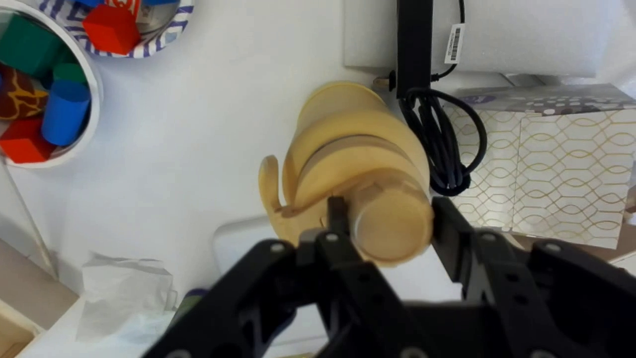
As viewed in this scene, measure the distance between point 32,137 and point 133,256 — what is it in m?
0.176

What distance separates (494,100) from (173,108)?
30.7 centimetres

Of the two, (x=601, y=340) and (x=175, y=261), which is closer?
(x=601, y=340)

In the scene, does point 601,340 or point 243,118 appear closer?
point 601,340

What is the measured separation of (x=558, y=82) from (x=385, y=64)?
16.9 centimetres

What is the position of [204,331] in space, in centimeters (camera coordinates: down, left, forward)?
(3.5, 2.7, 8.4)

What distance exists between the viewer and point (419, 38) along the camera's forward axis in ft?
0.984

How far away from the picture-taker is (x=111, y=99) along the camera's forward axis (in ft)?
1.234

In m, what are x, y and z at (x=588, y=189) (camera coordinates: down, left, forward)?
(0.007, -0.204, 0.278)

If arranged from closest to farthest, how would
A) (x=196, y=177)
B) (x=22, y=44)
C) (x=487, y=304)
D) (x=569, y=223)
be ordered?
(x=487, y=304)
(x=569, y=223)
(x=22, y=44)
(x=196, y=177)

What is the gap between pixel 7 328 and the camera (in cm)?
45.9

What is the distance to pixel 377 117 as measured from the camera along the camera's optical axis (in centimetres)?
19.9

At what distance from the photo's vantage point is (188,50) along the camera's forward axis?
1.184ft

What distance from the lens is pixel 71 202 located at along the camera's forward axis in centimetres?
41.7

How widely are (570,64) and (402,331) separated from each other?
38.5 cm

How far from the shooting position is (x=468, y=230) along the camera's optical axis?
13.2cm

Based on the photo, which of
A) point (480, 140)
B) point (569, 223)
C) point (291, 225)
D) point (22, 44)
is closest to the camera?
point (291, 225)

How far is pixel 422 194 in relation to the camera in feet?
0.528

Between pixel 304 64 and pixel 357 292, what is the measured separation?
312mm

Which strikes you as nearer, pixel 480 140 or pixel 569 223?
pixel 480 140

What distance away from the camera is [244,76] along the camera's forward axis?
0.370 m

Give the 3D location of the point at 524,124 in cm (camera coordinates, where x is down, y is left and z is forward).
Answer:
(-4.1, -15.1, 27.0)

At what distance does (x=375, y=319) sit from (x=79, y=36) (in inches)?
14.45
